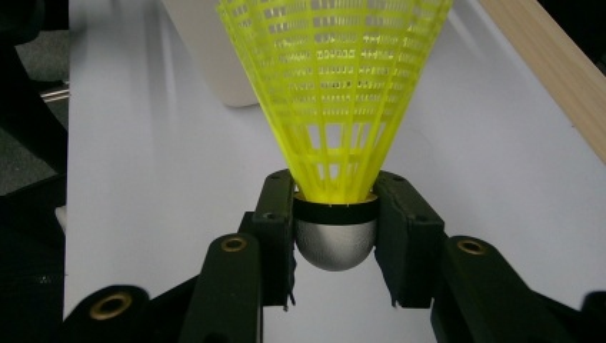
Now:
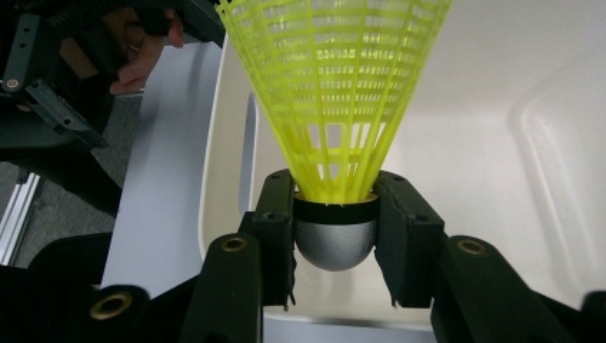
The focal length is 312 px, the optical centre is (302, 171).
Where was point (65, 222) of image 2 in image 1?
out of view
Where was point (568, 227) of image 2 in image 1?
hidden
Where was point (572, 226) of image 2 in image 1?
hidden
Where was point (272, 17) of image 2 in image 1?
moved
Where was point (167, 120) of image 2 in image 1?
[98, 29]
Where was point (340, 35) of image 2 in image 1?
moved
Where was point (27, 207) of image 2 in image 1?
out of view
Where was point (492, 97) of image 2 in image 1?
out of view
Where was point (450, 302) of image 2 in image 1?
on the gripper
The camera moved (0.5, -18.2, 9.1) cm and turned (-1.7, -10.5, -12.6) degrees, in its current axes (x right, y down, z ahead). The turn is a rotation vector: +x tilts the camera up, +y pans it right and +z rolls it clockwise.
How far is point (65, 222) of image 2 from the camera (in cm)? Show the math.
Same point in image 1: out of view, so can't triangulate
Estimated depth ~ 106.1 cm
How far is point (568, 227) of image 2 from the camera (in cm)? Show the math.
Same point in image 1: hidden, so can't triangulate
Estimated depth ~ 23.9 cm
